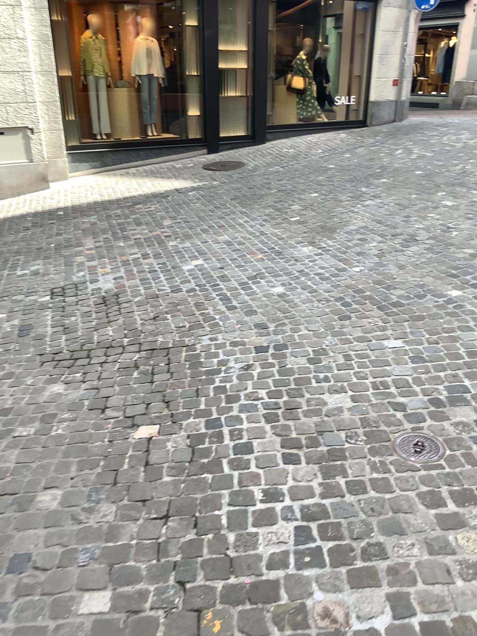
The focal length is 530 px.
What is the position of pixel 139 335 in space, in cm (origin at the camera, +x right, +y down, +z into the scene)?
(-65, 16, 351)

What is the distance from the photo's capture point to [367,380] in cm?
273

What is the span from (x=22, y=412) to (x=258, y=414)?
1.24m

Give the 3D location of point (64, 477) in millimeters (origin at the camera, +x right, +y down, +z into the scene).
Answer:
(-727, 698, 2221)

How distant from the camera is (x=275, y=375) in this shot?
2867 mm

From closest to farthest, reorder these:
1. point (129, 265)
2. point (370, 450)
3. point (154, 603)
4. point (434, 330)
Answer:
point (154, 603), point (370, 450), point (434, 330), point (129, 265)

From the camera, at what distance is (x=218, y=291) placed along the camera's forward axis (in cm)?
408

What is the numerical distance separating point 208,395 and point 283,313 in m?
1.06

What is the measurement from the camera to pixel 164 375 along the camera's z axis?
9.82ft

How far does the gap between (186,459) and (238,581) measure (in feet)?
2.21

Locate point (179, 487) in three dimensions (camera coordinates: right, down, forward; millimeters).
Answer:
(-235, 705, 2119)

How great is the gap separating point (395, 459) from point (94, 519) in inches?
47.3

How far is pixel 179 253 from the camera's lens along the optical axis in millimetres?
4988

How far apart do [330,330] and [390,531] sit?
1.61 m

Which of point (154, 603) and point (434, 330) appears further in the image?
point (434, 330)

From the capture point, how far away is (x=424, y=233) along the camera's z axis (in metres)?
4.83

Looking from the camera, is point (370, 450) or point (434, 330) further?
point (434, 330)

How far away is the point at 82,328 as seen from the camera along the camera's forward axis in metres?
3.71

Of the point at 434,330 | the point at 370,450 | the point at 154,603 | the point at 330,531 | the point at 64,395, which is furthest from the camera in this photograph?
the point at 434,330

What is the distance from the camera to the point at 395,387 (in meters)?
2.65

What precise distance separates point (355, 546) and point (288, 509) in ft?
0.94

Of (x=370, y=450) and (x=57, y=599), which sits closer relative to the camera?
(x=57, y=599)

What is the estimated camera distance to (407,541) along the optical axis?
5.80 feet
